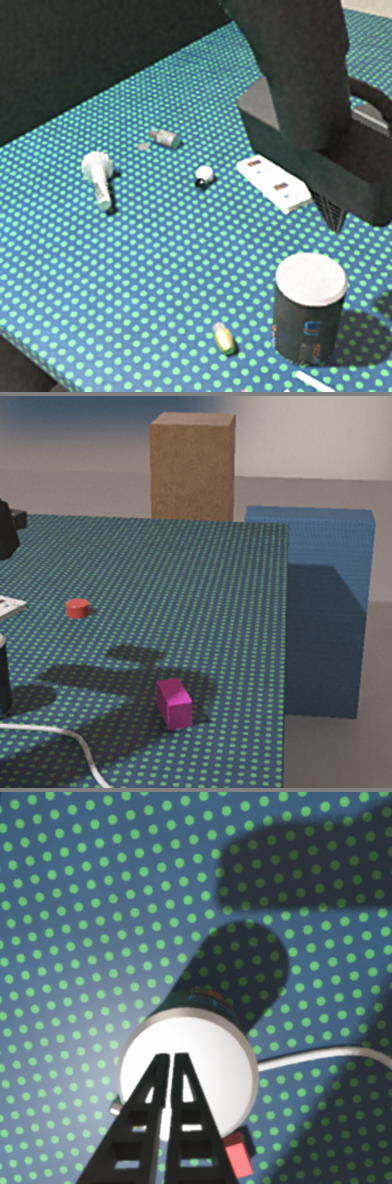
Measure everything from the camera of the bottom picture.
[request] Is the gripper lined up with the can located at column 207, row 1048 to within 0.048 m? (yes/no)
[reply] Yes.
[request] Along the gripper's pointing direction, would the can located at column 207, row 1048 lie beyond a 0.02 m advance? (yes/no)
[reply] Yes.
[request] How far apart sideways are the gripper tips and the block located at column 237, row 1154, and in what direction in meters? Reply in plain English.
[reply] Roughly 0.043 m right.
[request] How far to go forward till I'm level with the block located at column 237, row 1154 in meters? Reply in plain English.
[reply] It's 0.078 m.
[request] Up or down relative to the camera picture to get the arm pointing at the block located at column 237, row 1154? Reply in plain English.
[reply] That's a move down.
